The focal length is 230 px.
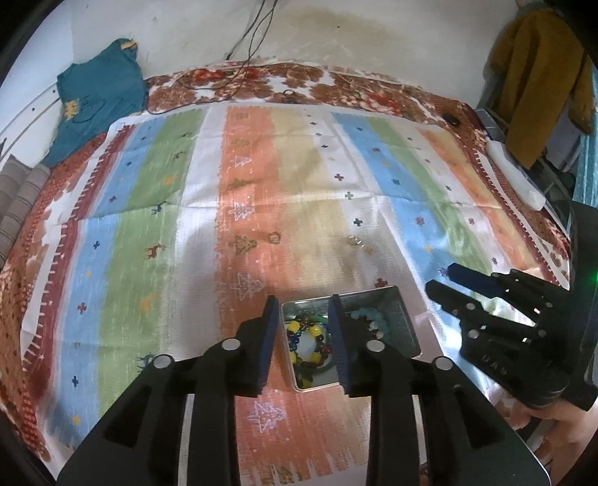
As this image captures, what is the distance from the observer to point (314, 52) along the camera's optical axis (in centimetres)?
69.9

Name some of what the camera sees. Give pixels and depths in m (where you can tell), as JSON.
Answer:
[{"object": "multicoloured bead bracelet", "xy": [299, 333]}, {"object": "small ring", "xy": [275, 237]}, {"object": "teal garment", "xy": [97, 97]}, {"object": "small metal tin", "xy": [402, 318], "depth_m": 0.239}, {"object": "striped cloth", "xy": [157, 232], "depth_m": 0.307}, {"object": "floral sheet", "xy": [336, 86], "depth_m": 0.714}]

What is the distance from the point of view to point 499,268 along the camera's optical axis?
377 mm

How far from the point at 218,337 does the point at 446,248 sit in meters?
0.419

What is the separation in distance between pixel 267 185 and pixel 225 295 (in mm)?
215

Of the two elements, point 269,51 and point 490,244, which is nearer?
point 490,244

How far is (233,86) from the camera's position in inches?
24.78

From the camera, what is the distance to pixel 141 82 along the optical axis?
0.533 meters

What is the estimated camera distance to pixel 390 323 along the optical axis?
0.261 m

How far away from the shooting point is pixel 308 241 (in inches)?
13.67

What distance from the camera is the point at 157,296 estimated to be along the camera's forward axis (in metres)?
0.254

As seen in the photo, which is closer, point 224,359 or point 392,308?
point 224,359

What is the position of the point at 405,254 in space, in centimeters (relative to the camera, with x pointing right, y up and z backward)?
(17.2, -1.4, -35.9)

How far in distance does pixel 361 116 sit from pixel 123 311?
0.791 meters

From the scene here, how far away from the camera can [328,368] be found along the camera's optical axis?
0.242 m

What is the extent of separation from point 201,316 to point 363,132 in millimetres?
604

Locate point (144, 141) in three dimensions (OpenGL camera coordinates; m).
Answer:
(-0.404, 0.269, -0.438)

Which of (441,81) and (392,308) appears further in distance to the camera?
(441,81)
